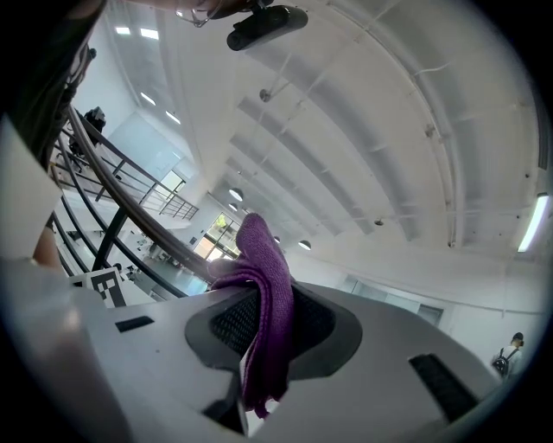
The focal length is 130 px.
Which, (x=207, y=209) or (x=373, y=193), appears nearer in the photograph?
(x=373, y=193)

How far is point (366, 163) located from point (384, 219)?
6.464 ft

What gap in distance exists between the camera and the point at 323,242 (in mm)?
6571

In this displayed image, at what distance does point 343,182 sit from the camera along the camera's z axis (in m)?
3.47

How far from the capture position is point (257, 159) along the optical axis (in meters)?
4.70

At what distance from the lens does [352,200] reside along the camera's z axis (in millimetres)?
3784

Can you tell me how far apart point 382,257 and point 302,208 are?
3649 millimetres

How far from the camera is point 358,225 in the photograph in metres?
4.32

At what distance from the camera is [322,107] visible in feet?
6.46

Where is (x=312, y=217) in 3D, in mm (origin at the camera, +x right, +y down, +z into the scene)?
(1653, -38, 5896)

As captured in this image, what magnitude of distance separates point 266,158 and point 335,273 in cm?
537.6

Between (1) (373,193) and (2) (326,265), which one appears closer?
(1) (373,193)

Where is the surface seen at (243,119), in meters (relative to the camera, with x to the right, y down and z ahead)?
(-1.028, -3.046, 3.412)

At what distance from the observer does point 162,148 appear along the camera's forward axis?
13.425 ft

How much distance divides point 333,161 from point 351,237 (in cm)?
365.0

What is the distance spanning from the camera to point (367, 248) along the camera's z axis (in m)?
4.30

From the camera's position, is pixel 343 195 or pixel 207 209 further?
pixel 207 209

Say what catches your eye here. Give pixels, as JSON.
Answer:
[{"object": "cloth", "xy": [267, 320]}]
